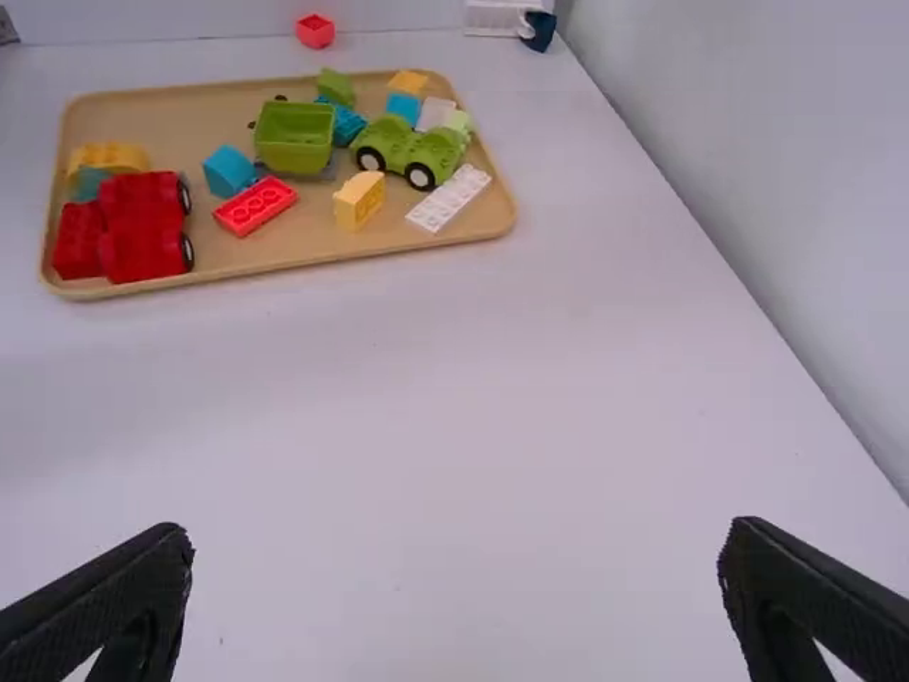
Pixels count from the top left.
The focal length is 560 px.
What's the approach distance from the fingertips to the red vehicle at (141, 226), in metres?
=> Approx. 0.338 meters
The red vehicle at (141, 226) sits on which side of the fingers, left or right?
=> Left
